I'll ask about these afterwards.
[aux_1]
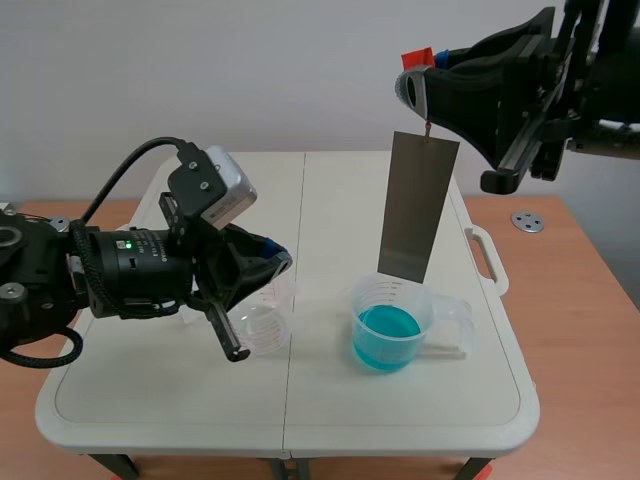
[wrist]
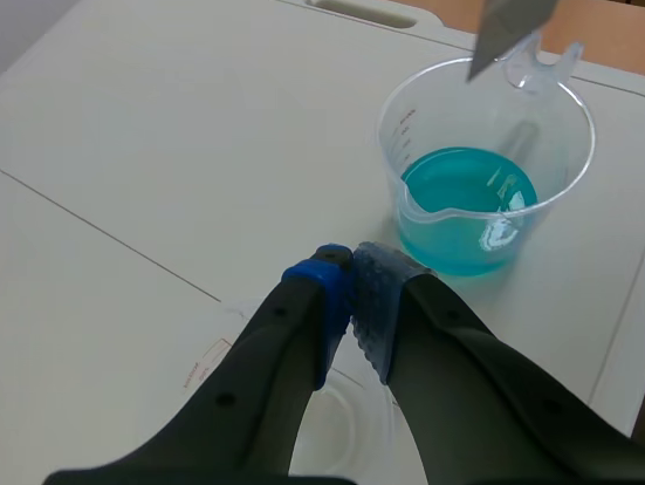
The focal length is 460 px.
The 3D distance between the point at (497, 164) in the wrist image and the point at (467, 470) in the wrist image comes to 0.23m.
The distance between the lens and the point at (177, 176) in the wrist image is 0.34m.
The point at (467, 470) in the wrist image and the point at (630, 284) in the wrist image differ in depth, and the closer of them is the point at (467, 470) in the wrist image.
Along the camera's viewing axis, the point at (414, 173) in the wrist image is 0.28m out.
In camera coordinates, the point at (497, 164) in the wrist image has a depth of 0.27m.
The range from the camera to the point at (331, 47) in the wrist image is 0.38m.
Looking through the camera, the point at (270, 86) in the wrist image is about 0.37m away.
